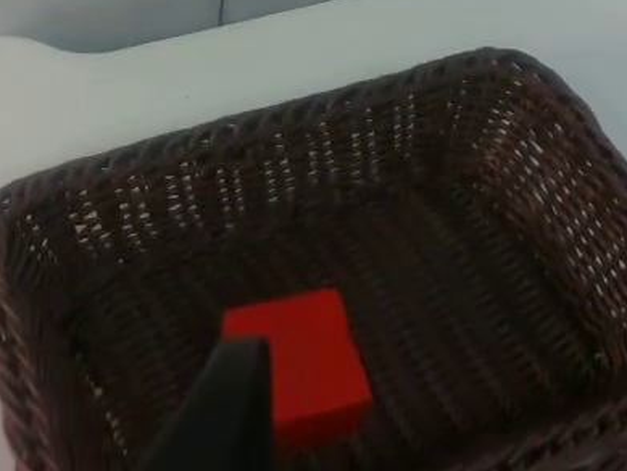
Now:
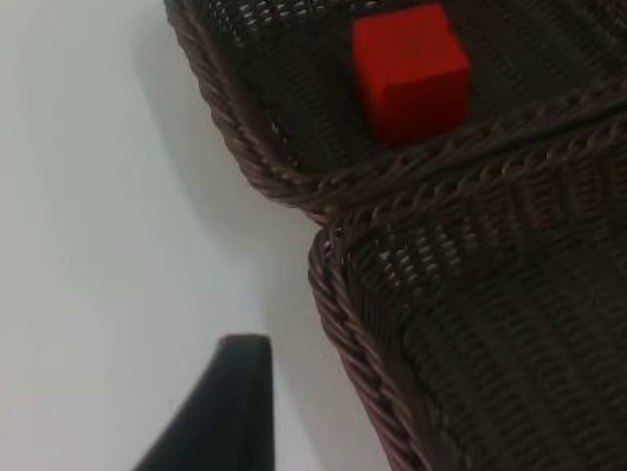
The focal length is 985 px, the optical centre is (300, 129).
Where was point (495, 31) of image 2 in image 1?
[400, 280]
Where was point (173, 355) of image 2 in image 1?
out of view
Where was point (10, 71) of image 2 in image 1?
out of view
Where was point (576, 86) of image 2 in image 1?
[495, 376]
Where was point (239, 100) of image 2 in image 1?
[56, 447]
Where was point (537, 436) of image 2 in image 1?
out of view
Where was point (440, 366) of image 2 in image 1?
on the gripper
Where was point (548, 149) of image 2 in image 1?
out of view
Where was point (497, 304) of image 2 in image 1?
out of view
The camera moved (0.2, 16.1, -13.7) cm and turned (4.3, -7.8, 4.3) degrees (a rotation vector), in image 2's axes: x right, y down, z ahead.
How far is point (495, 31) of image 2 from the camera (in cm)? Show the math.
In image 1: (400, 280)
Lens distortion: small
Corrected for the turn = (400, 280) rotated by (-4.3, 7.8, -4.3) degrees = (555, 348)
Parallax in y = 348 - 31 = 317 px
Pixels from centre = 348 - 129 = 219 px
Depth = (focal length * move down - pixels from centre * move ahead) / parallax = (985 * 16.1 - 219 * (-13.7)) / 317 = (15858.5 - (-3000.3)) / 317 = 18858.8 / 317 = 59.5 cm
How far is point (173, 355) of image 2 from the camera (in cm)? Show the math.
In image 1: out of view, so can't triangulate
Depth by eye ≈ 48.4 cm
